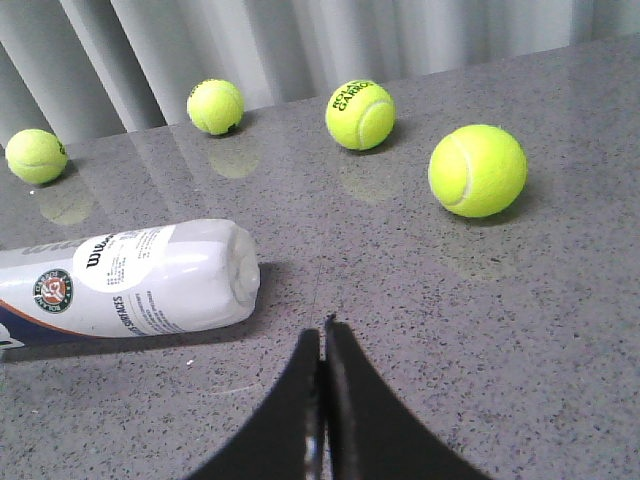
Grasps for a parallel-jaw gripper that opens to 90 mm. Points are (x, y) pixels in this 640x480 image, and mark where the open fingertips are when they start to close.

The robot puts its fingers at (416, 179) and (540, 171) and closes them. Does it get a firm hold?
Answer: Yes

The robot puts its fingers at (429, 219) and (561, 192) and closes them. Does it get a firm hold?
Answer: No

